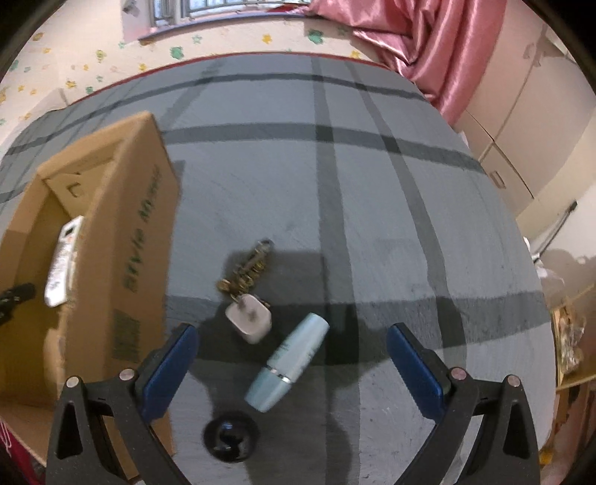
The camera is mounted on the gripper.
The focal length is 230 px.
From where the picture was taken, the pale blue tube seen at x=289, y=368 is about 0.152 m away.
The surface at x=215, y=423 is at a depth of 0.119 m.
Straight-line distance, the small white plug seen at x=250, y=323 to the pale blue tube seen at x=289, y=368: 0.044 m.
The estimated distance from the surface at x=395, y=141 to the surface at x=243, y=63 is 0.533 m.
